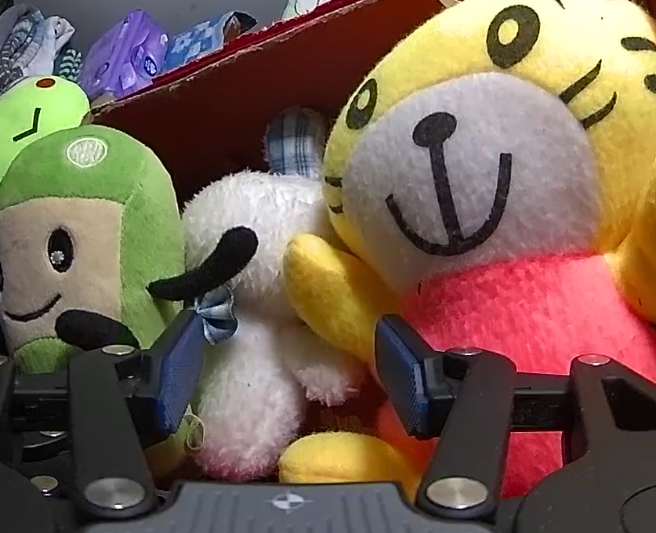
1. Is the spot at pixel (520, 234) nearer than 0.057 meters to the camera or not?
No
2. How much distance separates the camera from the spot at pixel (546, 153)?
The spot at pixel (546, 153) sits about 0.133 meters away.
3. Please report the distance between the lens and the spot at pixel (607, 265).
That's 0.134 meters.
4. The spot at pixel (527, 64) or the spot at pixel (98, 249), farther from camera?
The spot at pixel (98, 249).
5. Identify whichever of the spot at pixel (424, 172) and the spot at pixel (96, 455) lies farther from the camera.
The spot at pixel (424, 172) sits farther back.
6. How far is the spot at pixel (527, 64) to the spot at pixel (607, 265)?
Best guess: 0.055 meters.
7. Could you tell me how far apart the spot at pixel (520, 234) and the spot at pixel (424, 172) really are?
Close to 0.031 meters.
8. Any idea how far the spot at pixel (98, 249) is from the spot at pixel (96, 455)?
Looks like 0.119 meters.
